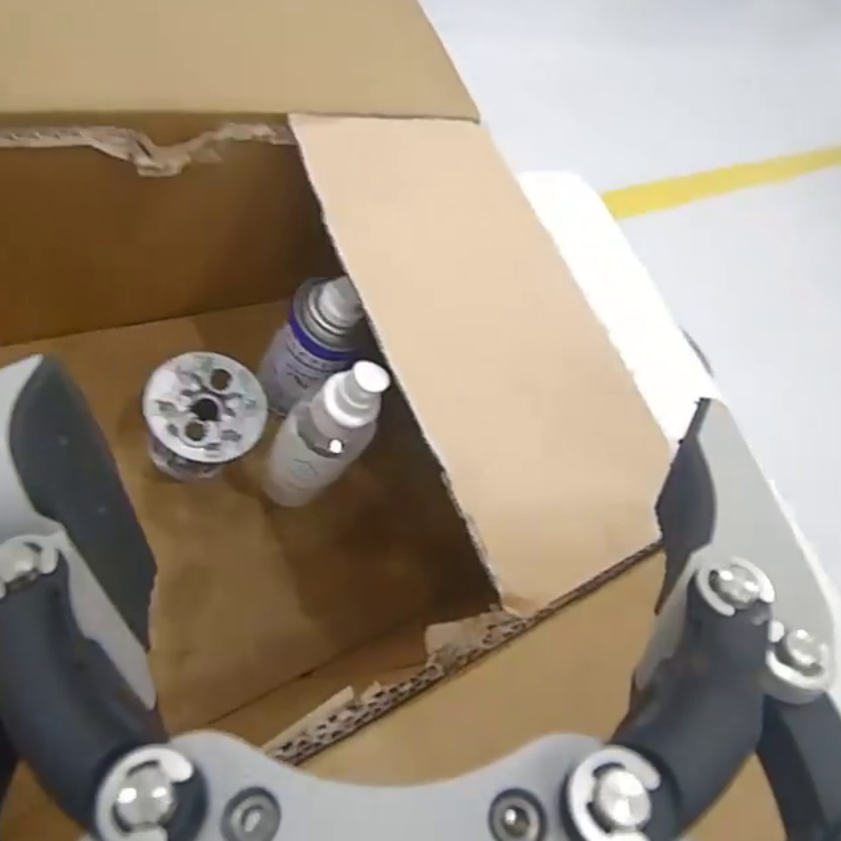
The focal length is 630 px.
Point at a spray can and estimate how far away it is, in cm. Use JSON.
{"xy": [326, 433], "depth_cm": 28.1}
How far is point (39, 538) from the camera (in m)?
0.085
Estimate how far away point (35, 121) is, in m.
0.225
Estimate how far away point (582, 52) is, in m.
2.145
